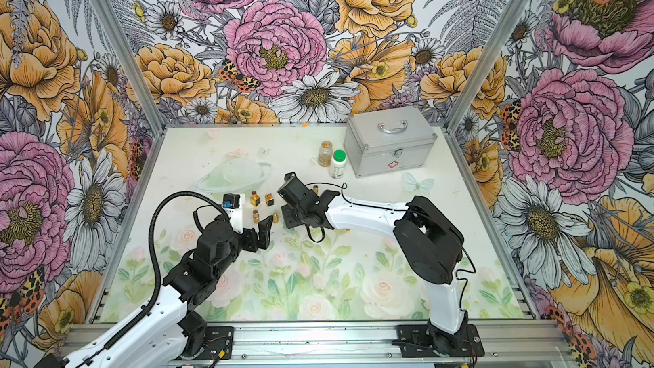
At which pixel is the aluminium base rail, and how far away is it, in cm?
(264, 356), 74.9 cm
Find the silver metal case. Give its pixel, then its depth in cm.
(379, 141), 99.3 cm
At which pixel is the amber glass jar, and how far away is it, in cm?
(325, 154), 108.1 cm
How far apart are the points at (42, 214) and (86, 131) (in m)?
0.246
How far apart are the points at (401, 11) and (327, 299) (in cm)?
86.1
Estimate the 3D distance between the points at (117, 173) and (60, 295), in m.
0.372
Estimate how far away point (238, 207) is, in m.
0.711
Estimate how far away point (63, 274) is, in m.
0.754
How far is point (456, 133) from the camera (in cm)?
126.5
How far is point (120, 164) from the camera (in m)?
1.001
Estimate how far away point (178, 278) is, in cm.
59.0
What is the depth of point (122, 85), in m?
1.022
